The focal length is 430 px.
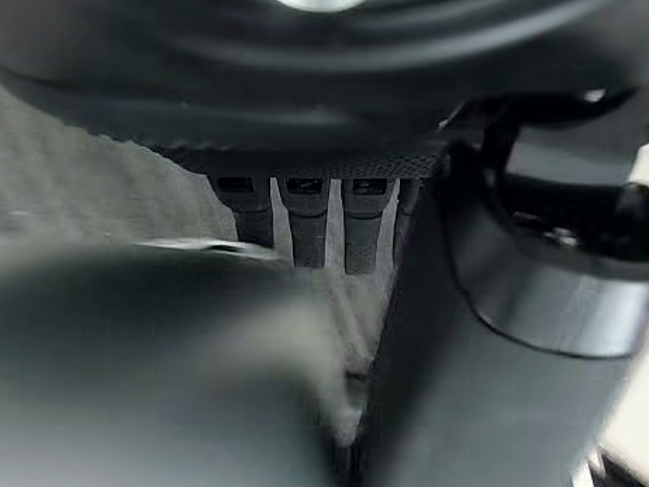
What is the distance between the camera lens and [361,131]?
65mm

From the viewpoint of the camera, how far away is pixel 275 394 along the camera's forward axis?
8.2 centimetres

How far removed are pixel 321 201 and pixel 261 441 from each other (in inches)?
2.70

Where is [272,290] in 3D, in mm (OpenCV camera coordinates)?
(-12, 11, 103)

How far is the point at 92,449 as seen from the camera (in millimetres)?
65

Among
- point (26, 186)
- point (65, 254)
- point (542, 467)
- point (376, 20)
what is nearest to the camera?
point (376, 20)

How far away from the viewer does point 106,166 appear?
1.812 feet

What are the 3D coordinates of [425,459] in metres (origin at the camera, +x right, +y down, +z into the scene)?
(0.017, 0.037, 0.072)

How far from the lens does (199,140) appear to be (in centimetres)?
7.0

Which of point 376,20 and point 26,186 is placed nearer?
point 376,20

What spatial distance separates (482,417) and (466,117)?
4.6 centimetres

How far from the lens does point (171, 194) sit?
54.6 cm

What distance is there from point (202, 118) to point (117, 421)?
0.047 meters

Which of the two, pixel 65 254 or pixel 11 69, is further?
pixel 65 254

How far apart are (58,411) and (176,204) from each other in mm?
505

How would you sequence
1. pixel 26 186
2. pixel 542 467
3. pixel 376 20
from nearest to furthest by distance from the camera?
pixel 376 20 → pixel 542 467 → pixel 26 186

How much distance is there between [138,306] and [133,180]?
516 millimetres

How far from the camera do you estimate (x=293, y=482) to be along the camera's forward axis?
2.95 inches

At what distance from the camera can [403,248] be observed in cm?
7.3

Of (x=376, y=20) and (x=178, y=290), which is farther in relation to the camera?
(x=178, y=290)

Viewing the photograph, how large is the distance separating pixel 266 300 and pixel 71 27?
0.063 m

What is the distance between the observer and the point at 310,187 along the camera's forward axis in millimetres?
116

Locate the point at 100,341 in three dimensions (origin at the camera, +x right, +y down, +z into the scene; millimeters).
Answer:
(-38, 17, 76)
